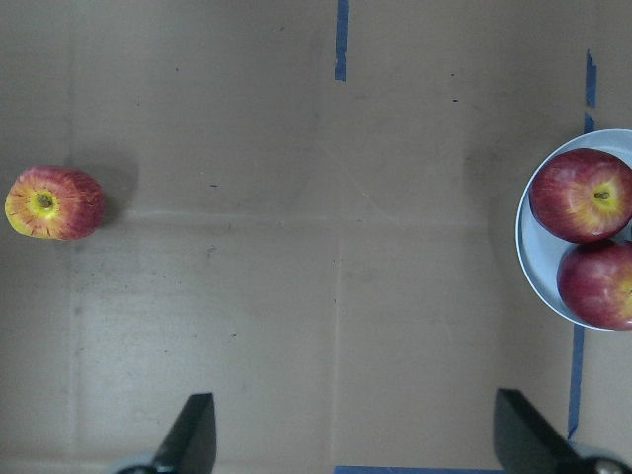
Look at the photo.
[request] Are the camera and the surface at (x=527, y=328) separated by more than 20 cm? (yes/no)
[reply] Yes
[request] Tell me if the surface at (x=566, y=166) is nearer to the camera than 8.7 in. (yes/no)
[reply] No
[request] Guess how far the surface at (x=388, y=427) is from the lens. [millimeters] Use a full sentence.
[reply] The distance from the camera to the surface at (x=388, y=427) is 437 mm.
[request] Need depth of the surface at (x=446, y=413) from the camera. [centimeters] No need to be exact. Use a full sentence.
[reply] From where the picture was taken, the surface at (x=446, y=413) is about 44 cm away.
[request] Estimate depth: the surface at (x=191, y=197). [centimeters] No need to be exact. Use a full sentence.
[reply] The z-distance from the camera to the surface at (x=191, y=197) is 43 cm.
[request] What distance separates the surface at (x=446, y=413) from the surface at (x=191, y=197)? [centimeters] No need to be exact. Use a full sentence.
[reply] The distance of the surface at (x=446, y=413) from the surface at (x=191, y=197) is about 32 cm.
